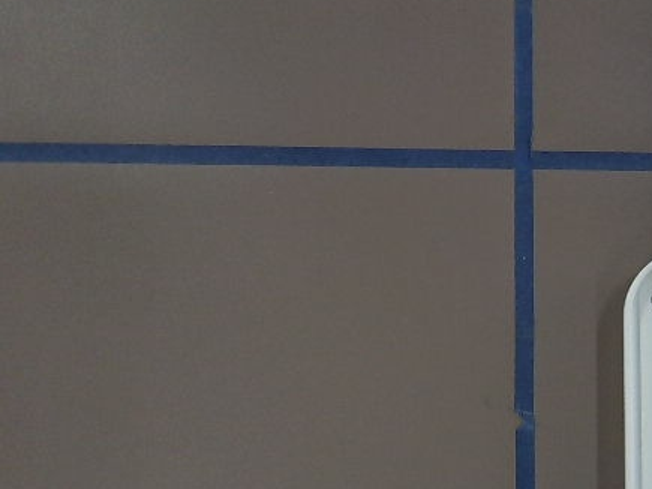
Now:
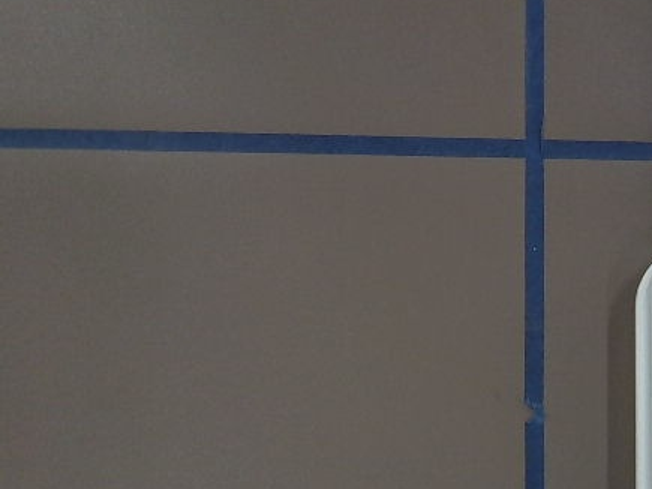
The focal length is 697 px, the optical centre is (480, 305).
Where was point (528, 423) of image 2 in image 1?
[518, 430]
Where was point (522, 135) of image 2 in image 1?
[511, 147]
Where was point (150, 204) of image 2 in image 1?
[145, 216]
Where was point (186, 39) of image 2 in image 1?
[180, 54]
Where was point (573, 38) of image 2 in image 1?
[561, 50]
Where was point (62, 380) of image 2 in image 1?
[59, 390]
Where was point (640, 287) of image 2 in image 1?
[628, 296]
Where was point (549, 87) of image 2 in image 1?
[538, 99]
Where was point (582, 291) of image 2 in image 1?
[571, 300]
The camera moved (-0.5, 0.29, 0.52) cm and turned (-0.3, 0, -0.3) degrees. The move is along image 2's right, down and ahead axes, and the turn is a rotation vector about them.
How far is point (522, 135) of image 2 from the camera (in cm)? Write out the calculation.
In image 1: (511, 147)
Lens distortion: small
Corrected for the turn = (511, 147) rotated by (0.3, 0, 0.3) degrees = (512, 143)
Disparity in x = 512 - 522 = -10 px
Pixels from centre = 512 - 480 = 32 px
Depth = (focal length · move right - pixels from centre · move ahead) / disparity = (697 · (-0.5) - 32 · 0.52) / (-10) = (-348.5 - 16.64) / (-10) = -365.14 / (-10) = 36.5 cm
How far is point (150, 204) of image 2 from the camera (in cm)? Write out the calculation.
In image 1: (145, 216)
Lens distortion: small
Corrected for the turn = (145, 216) rotated by (0.3, 0, 0.3) degrees = (145, 211)
Disparity in y = 211 - 204 = 7 px, too small to triangulate
Depth ≈ 34.6 cm
